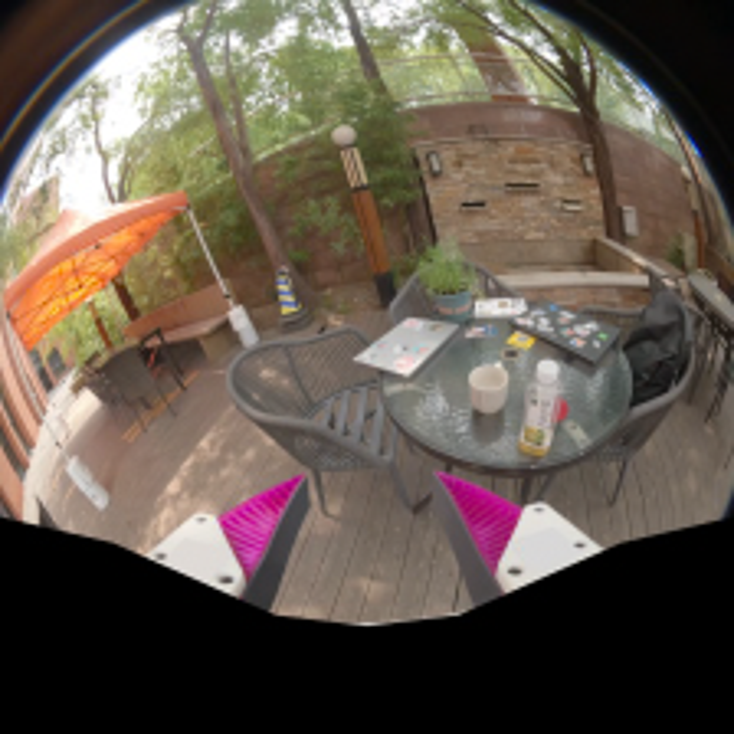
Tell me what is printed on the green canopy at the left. The canopy at the left is orange, not green, and no printing is visible on it.
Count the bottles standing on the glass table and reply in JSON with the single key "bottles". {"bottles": 1}
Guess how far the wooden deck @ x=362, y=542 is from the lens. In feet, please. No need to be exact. Estimated at 4 feet.
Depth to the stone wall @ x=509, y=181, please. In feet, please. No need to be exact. Roughly 9 feet.
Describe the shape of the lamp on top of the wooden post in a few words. Round, like a ball
